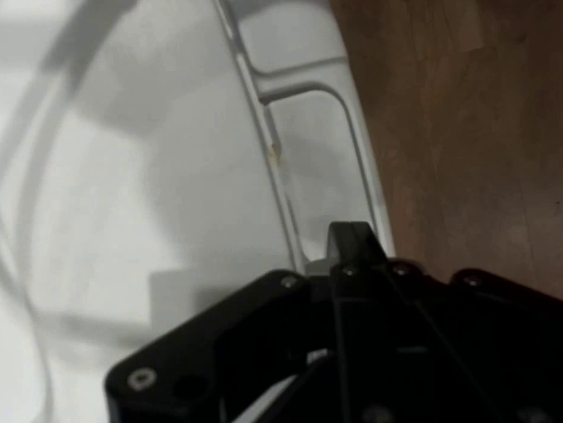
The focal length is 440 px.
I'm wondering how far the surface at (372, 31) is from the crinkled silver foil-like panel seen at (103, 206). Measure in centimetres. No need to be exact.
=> No crinkled silver foil-like panel in view, so I can't say.
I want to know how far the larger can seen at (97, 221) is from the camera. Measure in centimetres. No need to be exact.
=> This image doesn't seem to have a larger can in it.
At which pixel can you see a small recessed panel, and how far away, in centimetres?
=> (316, 156), 18 centimeters
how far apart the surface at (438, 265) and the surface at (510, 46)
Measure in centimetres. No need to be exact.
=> approx. 42 centimeters
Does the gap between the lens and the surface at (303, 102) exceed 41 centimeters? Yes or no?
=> no
